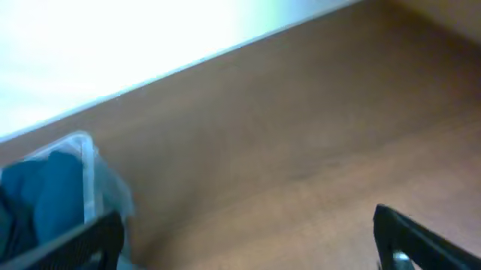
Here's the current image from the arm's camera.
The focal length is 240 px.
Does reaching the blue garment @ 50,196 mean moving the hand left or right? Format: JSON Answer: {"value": "left"}
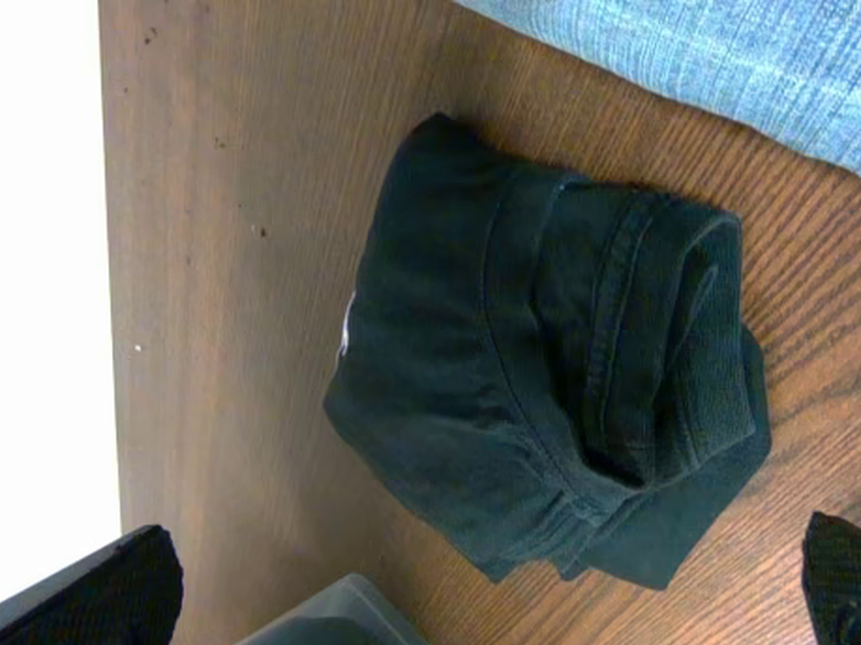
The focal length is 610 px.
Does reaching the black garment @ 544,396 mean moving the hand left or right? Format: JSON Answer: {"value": "right"}
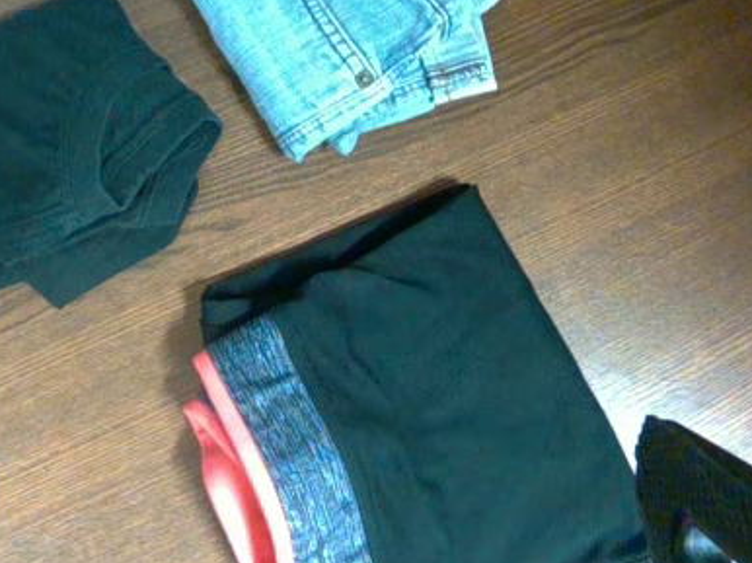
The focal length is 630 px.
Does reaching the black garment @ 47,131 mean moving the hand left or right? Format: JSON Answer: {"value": "left"}
